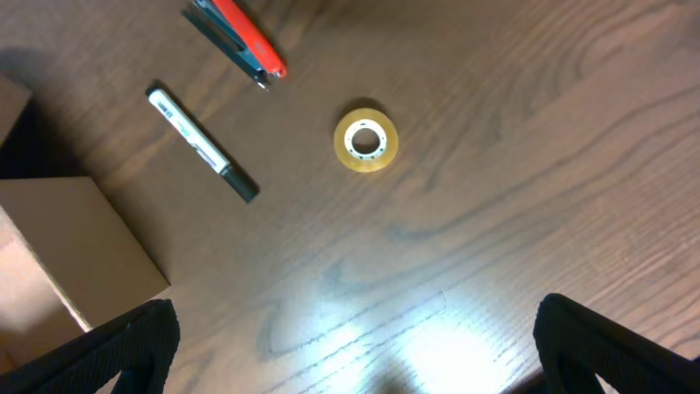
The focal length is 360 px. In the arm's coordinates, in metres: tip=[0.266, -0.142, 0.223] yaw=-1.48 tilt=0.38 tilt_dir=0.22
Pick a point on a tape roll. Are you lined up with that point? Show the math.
Tape roll: at (365, 118)
Where the gripper would land: (361, 219)
Offset right in the picture ≈ 0.003 m
Offset up in the picture ≈ 0.089 m
Picture right, in the arm's axes = (cos(yaw), sin(yaw)) = (cos(-1.48), sin(-1.48)) = (0.091, -0.996)
Picture up, in the arm's axes = (-sin(yaw), cos(yaw)) = (0.996, 0.091)
Move = offset right × picture right + offset up × picture up = 0.003 × (0.091, -0.996) + 0.089 × (0.996, 0.091) = (0.089, 0.005) m
Goal = tip + move = (0.266, -0.142) + (0.089, 0.005) = (0.355, -0.137) m
Distance to move = √(0.089² + 0.005²) = 0.089 m
Lined up (within 0.02 m)? 0.089 ≥ 0.02, so no
